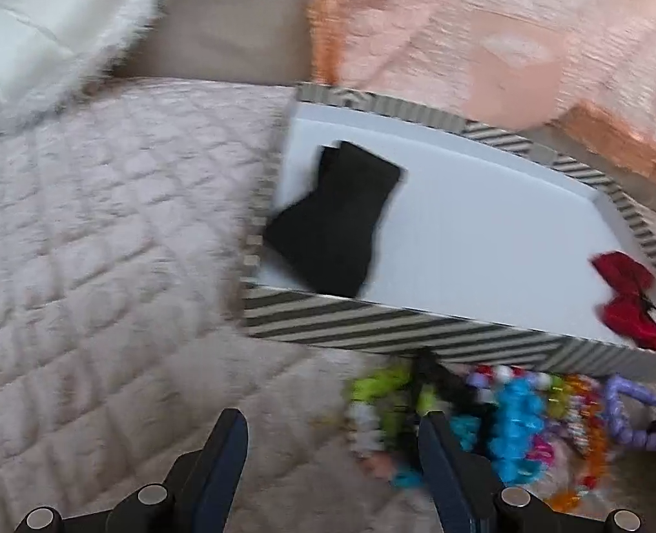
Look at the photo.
Depth estimate for pixel x=104, y=282, please. [mm] No need to be exact.
Answer:
183
Next, the distance between pixel x=19, y=181 and pixel x=436, y=291. [mm] No need to be exact.
Answer:
300
Say the depth of pixel x=194, y=86. [mm] No need to be exact.
Answer:
393
Estimate the camera's range to pixel x=349, y=210. [mm] No need to be exact.
Answer:
193
Compute the depth of pixel x=19, y=181 in camera coordinates. [mm] No need to be exact.
Answer:
229
How far back from the lens is pixel x=208, y=290, in mm? No need to be exact.
Answer:
190
Camera-to-pixel x=436, y=291 range, in mm? No need to be exact.
Answer:
210
Estimate the distance between the camera and pixel x=316, y=206. [mm] No need to be exact.
Answer:
183
